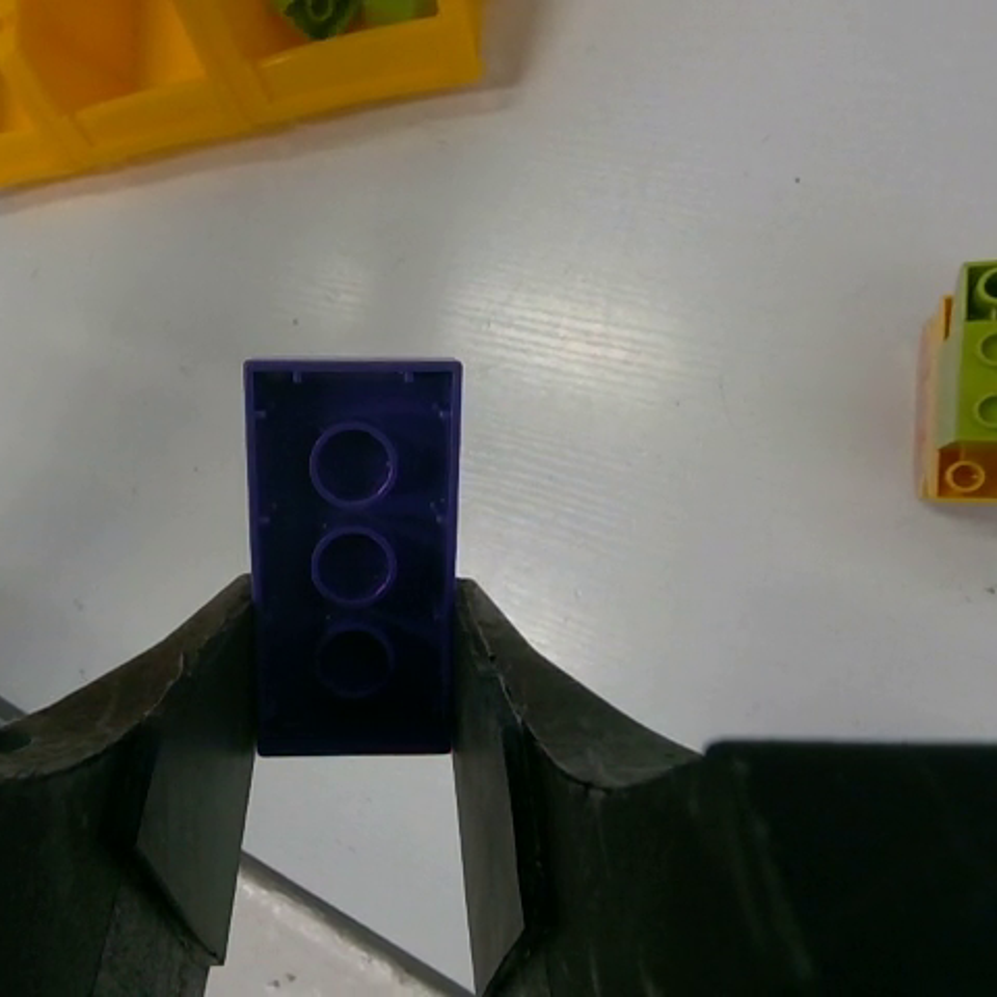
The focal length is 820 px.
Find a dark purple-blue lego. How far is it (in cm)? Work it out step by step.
Pixel: (354, 437)
Opposite edges: (353, 362), (353, 752)
Span in the image = 752 - 362 = 390 px
Real span ≈ 6.2 cm
Depth = focal length · real span / span in the image = 820 · 6.2 / 390 = 13.0 cm
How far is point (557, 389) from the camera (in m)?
0.358
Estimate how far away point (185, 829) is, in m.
0.089
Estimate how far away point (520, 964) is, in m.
0.075
